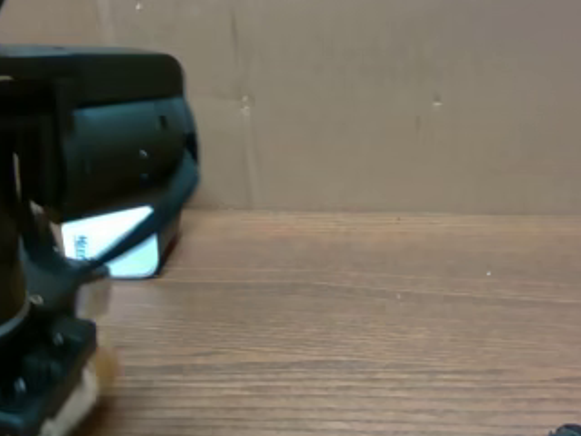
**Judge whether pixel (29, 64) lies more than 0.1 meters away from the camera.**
yes

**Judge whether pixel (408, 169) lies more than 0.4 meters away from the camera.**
yes

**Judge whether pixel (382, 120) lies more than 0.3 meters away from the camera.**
yes

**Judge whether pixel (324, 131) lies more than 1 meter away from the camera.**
no

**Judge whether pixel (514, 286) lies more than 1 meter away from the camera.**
no

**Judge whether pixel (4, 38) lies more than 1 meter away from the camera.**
no

